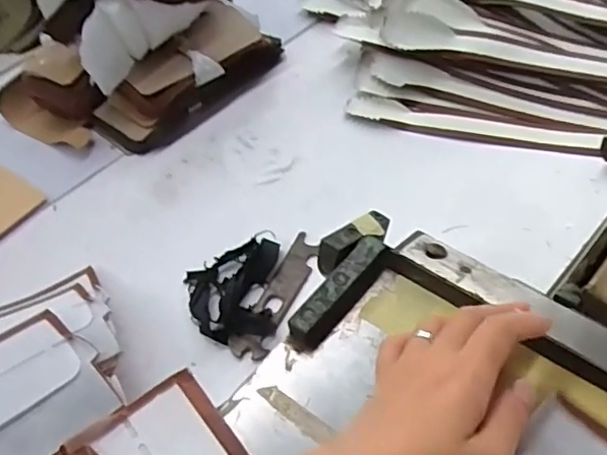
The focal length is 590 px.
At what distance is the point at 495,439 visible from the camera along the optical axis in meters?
0.25

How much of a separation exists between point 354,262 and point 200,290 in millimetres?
199

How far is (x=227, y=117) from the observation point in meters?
0.68

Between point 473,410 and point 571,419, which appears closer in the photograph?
point 473,410

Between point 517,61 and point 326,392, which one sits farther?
point 517,61

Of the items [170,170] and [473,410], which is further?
[170,170]

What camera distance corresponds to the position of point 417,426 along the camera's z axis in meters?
0.24

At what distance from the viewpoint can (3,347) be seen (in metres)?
0.46

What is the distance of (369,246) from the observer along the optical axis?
369 millimetres

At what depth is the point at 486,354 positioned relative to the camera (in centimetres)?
26.7

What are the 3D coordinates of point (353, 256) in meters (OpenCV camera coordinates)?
(0.031, 0.018, 0.367)

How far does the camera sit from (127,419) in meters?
0.32

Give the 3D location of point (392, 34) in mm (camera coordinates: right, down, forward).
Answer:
(100, -216, 661)

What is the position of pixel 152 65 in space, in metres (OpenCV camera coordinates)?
(-0.163, -0.175, 0.639)

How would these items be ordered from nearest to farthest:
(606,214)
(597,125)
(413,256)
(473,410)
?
1. (473,410)
2. (413,256)
3. (606,214)
4. (597,125)

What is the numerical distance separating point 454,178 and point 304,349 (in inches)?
12.34

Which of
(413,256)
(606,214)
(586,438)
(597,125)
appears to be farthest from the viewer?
(597,125)

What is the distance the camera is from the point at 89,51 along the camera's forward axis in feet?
1.89

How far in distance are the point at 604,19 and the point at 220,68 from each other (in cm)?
43.6

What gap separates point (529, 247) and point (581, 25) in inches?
12.07

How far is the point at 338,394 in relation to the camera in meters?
0.33

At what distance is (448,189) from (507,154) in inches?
2.89

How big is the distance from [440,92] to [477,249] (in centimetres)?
21.3
